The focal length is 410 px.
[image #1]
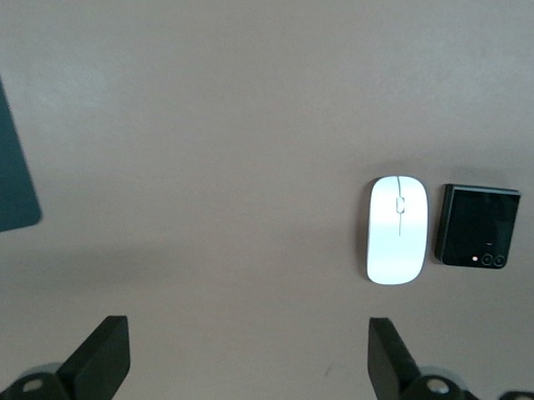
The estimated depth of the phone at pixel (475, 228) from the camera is 41.5 centimeters.
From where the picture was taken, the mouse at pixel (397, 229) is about 40.0 centimeters away.
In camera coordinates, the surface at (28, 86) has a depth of 38.4 centimeters.
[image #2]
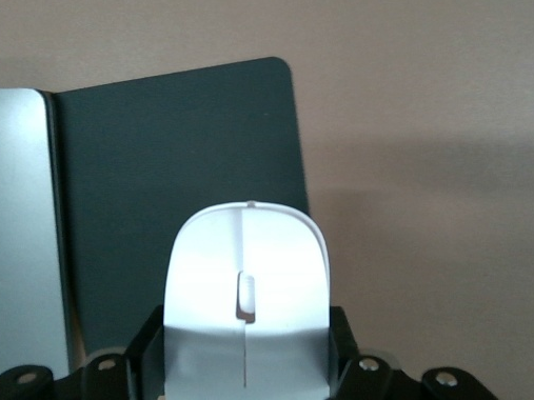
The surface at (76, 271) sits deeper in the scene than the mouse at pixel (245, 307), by 13.4 centimeters.
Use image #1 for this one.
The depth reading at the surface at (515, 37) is 39.0 centimeters.
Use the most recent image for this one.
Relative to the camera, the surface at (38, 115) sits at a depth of 24.2 centimeters.
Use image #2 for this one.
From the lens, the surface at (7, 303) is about 26.7 centimeters away.
